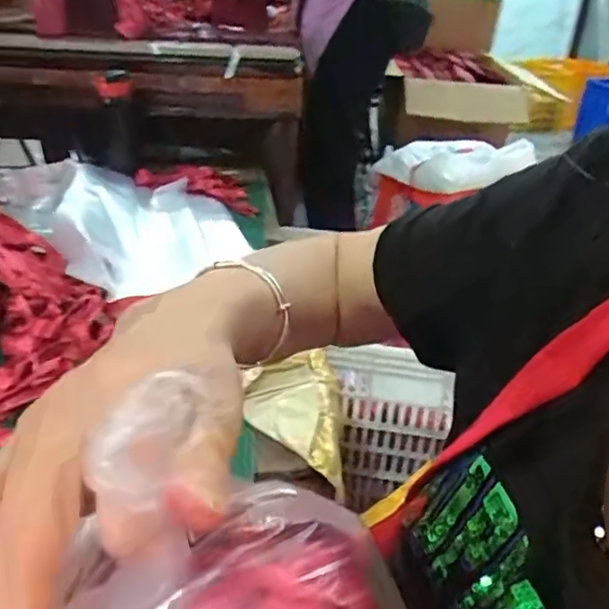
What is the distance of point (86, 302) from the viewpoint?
2.270ft

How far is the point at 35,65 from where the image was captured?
47.42 inches

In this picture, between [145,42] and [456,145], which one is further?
[456,145]

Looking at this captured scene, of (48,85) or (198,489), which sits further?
(48,85)

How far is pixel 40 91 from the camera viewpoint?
1.24m

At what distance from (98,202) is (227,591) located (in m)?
0.81

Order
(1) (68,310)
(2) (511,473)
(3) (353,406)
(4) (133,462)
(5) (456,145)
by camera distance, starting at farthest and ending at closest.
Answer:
(5) (456,145) > (3) (353,406) > (1) (68,310) > (2) (511,473) > (4) (133,462)

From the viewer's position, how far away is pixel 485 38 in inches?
92.54

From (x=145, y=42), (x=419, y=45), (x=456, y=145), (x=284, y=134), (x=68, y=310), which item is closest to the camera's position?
(x=68, y=310)

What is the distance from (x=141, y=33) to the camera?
49.92 inches

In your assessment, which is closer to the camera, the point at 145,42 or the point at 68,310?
the point at 68,310

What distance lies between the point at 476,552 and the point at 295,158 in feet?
4.69

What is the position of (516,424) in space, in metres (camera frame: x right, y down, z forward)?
(0.077, 0.044, 0.207)

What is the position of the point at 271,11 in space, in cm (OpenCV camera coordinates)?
(-11.5, -102.9, 200.1)

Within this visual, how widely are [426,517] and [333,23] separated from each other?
1413mm

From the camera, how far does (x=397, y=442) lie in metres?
1.04

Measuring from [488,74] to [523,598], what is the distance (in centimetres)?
216.1

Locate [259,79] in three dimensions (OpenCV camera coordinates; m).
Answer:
(-0.097, -0.483, 1.225)

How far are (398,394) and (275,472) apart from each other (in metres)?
0.48

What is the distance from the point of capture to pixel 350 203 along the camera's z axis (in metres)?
2.00

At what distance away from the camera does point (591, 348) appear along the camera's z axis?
0.19 m

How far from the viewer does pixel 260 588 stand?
0.16m
